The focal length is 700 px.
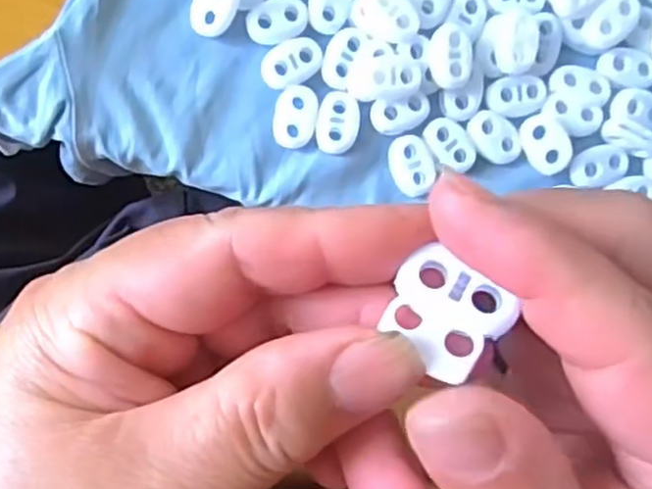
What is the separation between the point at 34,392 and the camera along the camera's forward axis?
0.400ft

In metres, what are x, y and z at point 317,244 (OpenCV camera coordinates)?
(-0.002, 0.000, 0.131)

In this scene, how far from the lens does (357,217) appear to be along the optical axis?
0.435 feet

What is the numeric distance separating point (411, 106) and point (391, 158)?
0.78 inches

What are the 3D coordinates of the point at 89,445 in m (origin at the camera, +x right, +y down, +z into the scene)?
(-0.044, 0.037, 0.121)

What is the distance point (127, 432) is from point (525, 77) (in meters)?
0.22

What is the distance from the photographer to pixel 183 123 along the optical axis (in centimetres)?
25.0

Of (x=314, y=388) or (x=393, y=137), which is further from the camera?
(x=393, y=137)

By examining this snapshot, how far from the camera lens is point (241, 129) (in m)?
0.26

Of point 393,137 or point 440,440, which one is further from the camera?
point 393,137

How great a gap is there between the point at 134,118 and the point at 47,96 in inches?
1.23

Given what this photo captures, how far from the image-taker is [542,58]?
0.943 ft

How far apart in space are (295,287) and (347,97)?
145 millimetres

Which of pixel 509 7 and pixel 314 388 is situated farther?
pixel 509 7

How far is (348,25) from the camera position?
0.878ft

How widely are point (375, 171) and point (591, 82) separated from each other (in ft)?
0.29

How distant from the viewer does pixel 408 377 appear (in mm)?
130

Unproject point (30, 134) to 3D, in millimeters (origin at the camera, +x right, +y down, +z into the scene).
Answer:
(-107, -40, 241)

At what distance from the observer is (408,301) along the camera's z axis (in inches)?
5.37

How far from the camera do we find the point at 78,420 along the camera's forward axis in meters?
0.12
